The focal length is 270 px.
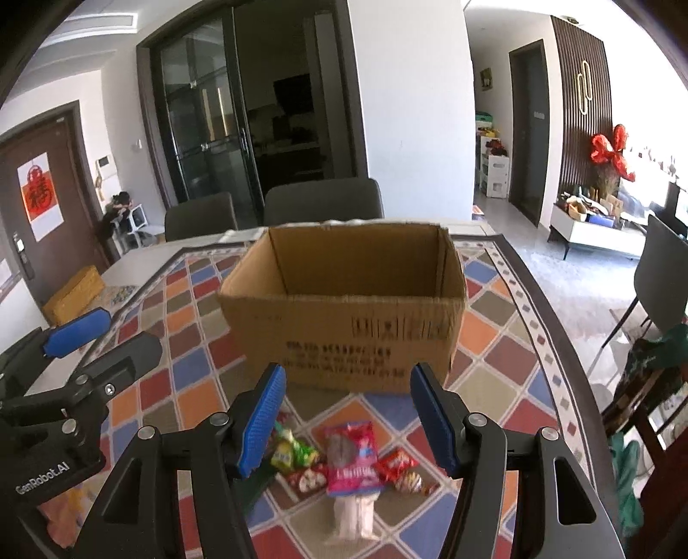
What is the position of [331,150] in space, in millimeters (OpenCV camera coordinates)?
(-104, -900, 1467)

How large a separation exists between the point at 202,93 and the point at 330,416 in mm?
1968

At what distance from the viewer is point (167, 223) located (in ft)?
2.961

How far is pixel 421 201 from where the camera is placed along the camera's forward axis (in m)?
1.374

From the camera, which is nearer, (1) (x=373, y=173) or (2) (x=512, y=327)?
(2) (x=512, y=327)

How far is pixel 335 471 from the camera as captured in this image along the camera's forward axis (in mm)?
204

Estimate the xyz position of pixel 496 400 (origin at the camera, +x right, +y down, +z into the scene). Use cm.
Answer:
(17.5, 12.3, 26.0)

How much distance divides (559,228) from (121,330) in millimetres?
2775

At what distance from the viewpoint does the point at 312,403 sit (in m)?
0.295

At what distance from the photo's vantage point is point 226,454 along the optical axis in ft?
0.203

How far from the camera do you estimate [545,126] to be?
1775 mm

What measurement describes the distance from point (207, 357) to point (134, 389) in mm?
157

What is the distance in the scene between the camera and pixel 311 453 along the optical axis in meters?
0.227

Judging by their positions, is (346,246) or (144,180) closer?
(346,246)

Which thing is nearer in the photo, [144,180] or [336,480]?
[336,480]

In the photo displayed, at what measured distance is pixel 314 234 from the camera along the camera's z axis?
0.332m

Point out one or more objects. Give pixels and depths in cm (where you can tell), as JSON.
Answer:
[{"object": "beige packet", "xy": [355, 514], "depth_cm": 16.6}, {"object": "yellow box", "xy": [73, 297]}, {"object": "pink packet", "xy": [354, 458], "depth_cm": 21.7}]

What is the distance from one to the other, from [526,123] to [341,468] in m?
3.666
